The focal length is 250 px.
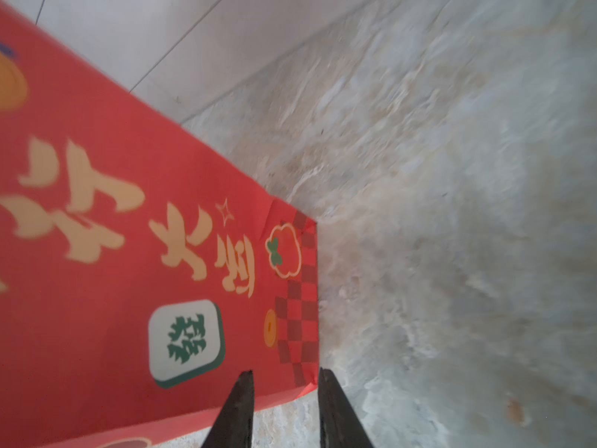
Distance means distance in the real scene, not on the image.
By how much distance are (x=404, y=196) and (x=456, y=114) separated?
5.7cm

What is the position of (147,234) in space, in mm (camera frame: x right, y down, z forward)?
(-53, 4, 84)

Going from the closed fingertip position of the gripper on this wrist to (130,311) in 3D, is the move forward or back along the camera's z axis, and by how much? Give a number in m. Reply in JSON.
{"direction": "back", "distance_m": 0.018}

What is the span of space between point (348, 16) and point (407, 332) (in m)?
0.28

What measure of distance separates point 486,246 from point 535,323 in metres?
0.04

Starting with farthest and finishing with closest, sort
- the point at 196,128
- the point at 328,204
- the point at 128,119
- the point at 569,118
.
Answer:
the point at 196,128 > the point at 328,204 > the point at 569,118 > the point at 128,119

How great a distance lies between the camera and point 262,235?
141 millimetres

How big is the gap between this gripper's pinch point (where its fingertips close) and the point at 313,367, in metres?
0.07

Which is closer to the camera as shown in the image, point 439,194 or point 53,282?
point 53,282

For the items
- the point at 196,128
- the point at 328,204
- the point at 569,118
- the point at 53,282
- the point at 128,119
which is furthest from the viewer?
the point at 196,128

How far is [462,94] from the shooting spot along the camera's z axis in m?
0.17

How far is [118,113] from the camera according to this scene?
0.09m

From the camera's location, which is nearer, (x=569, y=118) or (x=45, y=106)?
(x=45, y=106)

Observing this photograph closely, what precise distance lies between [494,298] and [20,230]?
180mm

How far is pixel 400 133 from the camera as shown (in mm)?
186

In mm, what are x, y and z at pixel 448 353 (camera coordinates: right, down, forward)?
(75, 61, 127)

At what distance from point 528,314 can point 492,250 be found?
0.03 metres

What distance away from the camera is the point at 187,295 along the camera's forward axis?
0.296ft

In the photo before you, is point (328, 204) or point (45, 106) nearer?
point (45, 106)

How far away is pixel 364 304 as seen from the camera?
158mm

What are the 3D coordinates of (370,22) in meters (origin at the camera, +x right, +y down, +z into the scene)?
(0.064, -0.170, 0.245)

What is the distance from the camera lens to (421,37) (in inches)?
8.14

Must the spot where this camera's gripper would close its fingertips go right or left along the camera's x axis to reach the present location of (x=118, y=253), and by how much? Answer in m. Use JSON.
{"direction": "left", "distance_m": 0.050}

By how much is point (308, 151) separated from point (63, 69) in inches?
6.99

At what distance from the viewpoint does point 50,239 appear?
0.206ft

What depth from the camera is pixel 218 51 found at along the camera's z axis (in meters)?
0.35

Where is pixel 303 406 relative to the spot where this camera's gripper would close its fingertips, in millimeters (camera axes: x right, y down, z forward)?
(9, 53, 65)
